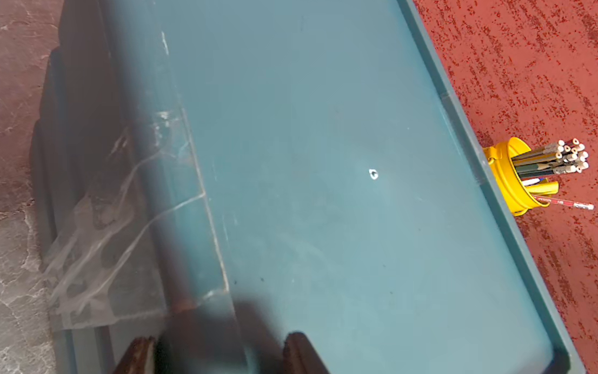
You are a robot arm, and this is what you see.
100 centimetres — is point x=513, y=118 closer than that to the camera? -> Yes
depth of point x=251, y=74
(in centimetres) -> 12.8 centimetres
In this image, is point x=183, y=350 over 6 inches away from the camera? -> No
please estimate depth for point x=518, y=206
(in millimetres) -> 582 millimetres
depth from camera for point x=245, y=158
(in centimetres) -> 11.5 centimetres
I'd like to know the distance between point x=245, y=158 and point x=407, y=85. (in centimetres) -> 11.7 centimetres
